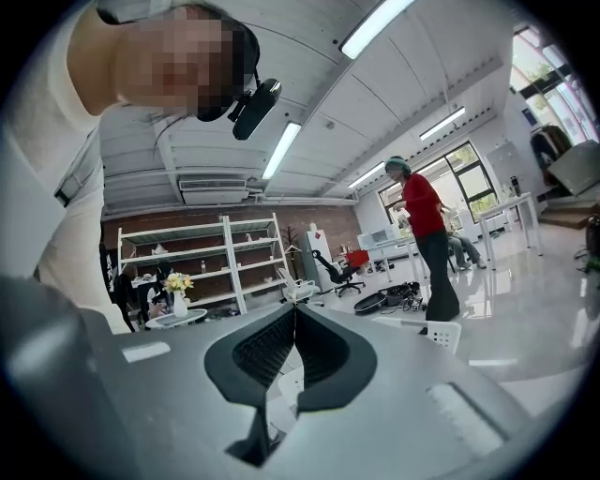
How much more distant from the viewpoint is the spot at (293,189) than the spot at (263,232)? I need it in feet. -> Around 2.1ft.
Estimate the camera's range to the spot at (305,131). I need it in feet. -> Around 6.9ft.
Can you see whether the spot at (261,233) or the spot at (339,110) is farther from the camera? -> The spot at (261,233).
